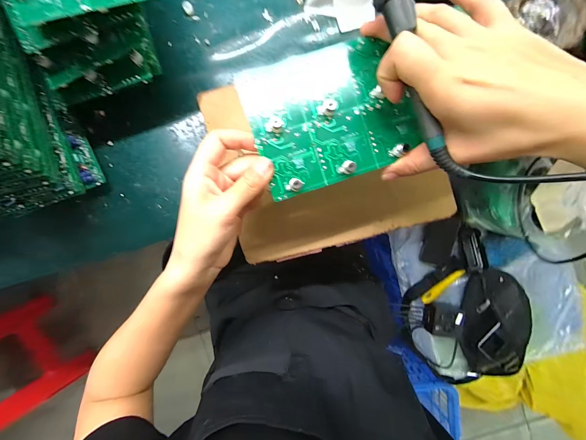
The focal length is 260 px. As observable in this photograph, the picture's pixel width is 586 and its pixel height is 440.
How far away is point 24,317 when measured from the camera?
0.923 m

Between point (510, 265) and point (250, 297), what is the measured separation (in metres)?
0.706

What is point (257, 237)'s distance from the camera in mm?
307

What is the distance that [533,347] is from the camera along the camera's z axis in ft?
2.318

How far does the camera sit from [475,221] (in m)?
0.625

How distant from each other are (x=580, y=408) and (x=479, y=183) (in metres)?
1.040

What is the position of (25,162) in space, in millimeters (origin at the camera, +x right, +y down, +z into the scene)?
(-229, -50, 221)

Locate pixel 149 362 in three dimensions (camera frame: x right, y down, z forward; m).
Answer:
(-0.152, 0.151, 0.272)

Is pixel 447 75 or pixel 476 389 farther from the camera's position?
pixel 476 389

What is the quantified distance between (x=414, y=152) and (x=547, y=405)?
1.258 metres

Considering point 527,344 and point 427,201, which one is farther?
point 527,344

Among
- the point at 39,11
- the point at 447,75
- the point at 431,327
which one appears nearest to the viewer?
the point at 447,75

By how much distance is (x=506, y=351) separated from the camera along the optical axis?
0.664 meters

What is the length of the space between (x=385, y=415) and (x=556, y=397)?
1.162m

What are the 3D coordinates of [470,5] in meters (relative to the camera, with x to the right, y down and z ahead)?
(0.125, -0.150, 0.181)

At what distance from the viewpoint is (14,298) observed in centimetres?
87.2

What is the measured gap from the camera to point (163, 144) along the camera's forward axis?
324 mm

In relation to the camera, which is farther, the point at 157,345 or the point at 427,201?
the point at 427,201

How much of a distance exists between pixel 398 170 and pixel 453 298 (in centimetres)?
64.7

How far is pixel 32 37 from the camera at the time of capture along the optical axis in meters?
0.224

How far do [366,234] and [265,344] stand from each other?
219 mm

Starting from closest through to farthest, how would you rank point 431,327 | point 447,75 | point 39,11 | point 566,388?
1. point 447,75
2. point 39,11
3. point 431,327
4. point 566,388

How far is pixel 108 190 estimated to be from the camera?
1.067 ft
